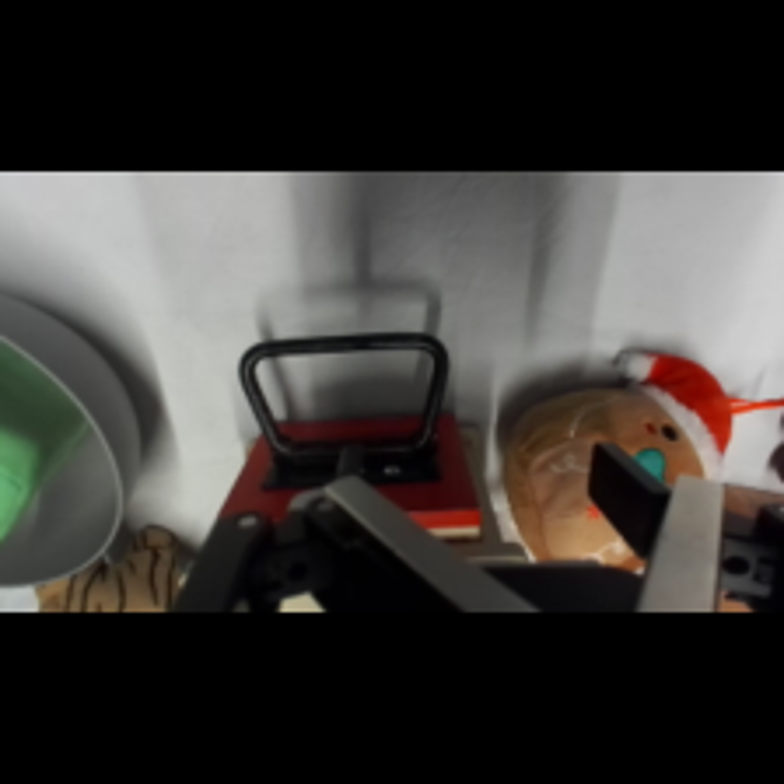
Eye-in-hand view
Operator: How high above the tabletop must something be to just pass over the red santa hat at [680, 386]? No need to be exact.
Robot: Approx. 6 cm
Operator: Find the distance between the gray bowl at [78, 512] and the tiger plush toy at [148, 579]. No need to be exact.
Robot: Approx. 7 cm
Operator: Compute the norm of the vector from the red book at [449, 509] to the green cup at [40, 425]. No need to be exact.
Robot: Approx. 21 cm
